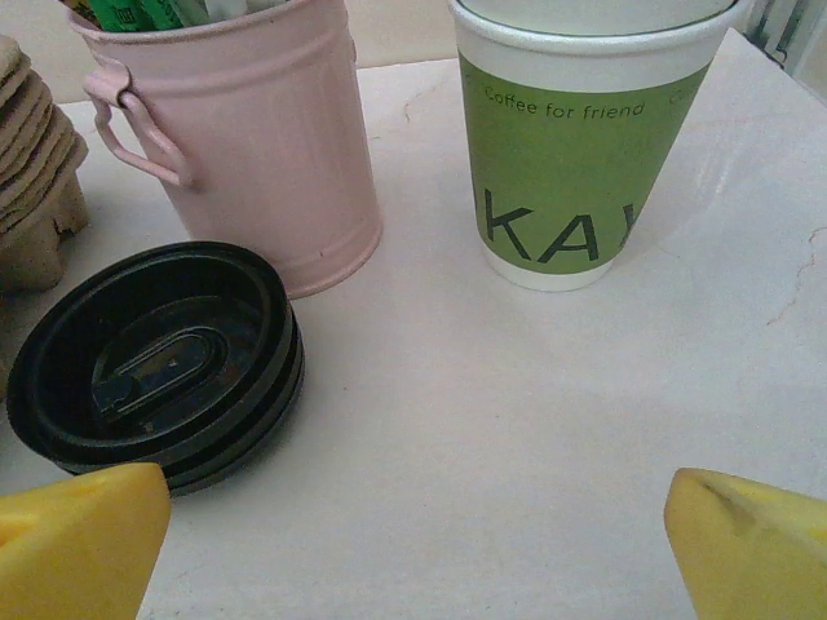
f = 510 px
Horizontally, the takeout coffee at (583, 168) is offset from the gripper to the right.
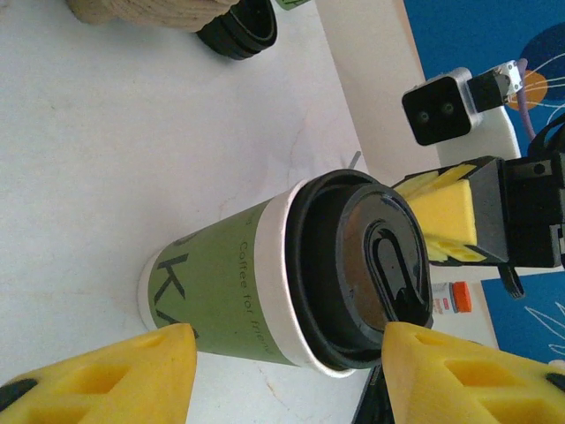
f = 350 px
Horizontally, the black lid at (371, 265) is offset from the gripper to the right.
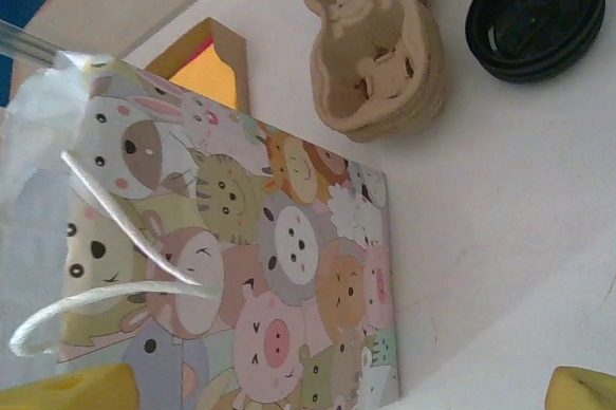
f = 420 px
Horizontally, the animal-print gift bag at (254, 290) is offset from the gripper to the left.
